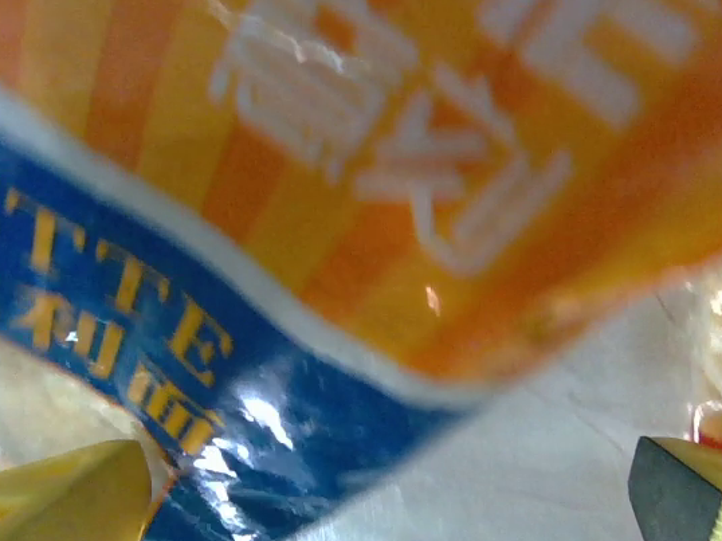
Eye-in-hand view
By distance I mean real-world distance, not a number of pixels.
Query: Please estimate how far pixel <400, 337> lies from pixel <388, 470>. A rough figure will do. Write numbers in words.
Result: five centimetres
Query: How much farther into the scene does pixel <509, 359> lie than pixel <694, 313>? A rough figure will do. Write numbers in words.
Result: two centimetres
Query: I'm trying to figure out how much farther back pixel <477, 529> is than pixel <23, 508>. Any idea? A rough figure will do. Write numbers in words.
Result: eight centimetres
